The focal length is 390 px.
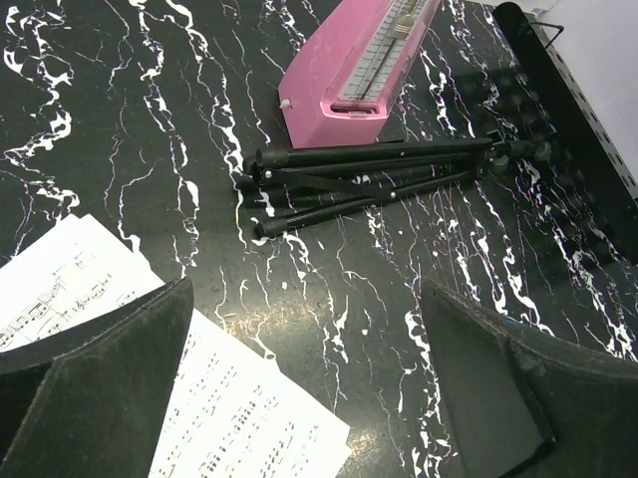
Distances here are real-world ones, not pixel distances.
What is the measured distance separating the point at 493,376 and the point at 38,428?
0.307 feet

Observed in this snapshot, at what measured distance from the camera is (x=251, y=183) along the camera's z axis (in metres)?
0.393

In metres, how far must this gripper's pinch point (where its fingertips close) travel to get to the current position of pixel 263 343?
0.205

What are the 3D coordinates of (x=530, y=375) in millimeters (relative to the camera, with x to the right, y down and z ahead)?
(44, 27, 77)

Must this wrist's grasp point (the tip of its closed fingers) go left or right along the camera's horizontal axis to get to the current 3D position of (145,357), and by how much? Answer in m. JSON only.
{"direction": "left", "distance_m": 0.044}

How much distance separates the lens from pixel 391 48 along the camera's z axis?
13.32 inches

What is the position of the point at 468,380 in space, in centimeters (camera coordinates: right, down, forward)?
(4.3, 3.8, 10.7)

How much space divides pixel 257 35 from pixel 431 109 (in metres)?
0.253

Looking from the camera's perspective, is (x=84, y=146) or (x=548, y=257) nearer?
(x=84, y=146)

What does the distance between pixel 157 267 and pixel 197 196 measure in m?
0.078

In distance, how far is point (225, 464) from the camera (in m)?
0.292

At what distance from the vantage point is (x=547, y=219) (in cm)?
55.2

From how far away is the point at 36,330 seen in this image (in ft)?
0.914

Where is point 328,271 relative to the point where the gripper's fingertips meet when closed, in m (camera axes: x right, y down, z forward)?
(0.018, 0.011, 0.239)

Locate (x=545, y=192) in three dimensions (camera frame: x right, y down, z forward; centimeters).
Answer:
(34.8, -7.4, 57.5)

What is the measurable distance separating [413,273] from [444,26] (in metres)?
0.462

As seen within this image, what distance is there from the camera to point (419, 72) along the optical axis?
0.568m

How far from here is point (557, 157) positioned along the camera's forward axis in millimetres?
532

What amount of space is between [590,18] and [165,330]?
38.15 inches

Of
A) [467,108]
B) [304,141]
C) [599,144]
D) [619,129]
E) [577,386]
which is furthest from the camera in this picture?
[619,129]

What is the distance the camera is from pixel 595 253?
0.565 m

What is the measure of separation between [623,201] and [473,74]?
0.291 m

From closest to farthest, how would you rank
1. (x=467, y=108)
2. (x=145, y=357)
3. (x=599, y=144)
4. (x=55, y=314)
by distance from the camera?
1. (x=145, y=357)
2. (x=55, y=314)
3. (x=599, y=144)
4. (x=467, y=108)

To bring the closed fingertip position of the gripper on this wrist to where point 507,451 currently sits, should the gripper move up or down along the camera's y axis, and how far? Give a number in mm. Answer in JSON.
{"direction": "down", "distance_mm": 28}

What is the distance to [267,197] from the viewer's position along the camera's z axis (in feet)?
1.290

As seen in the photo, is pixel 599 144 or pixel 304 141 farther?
pixel 599 144

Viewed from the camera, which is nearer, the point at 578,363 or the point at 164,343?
the point at 578,363
